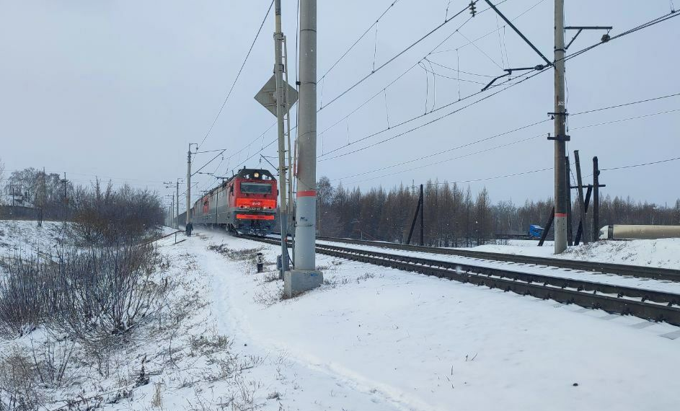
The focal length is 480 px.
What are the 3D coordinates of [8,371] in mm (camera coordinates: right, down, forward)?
(-6739, 3377, 9719)

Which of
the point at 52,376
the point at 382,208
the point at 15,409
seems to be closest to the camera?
the point at 15,409

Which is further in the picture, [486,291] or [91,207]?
[91,207]

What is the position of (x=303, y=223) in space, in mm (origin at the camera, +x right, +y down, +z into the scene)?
(-834, 401, 10852)

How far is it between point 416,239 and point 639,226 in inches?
1493

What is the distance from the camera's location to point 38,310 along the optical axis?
1285cm

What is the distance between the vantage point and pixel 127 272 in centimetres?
1186

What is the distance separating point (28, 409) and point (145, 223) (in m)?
34.5

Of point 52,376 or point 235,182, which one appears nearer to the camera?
point 52,376

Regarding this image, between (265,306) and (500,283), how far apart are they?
4.85 meters

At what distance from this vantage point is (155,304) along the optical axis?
43.4 feet

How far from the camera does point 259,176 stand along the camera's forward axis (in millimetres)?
30359

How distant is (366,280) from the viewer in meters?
10.8

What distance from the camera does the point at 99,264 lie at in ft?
38.1

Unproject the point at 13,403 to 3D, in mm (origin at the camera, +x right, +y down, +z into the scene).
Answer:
(-5012, 3037, 7340)

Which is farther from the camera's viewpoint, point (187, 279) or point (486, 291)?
point (187, 279)

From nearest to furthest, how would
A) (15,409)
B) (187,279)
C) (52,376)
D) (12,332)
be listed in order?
1. (15,409)
2. (52,376)
3. (12,332)
4. (187,279)

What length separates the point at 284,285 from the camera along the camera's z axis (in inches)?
436

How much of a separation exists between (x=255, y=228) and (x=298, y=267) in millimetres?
19726

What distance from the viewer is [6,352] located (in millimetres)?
11344

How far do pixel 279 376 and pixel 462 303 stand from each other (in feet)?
11.1

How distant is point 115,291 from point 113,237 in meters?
3.64

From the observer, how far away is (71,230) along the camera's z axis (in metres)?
32.1
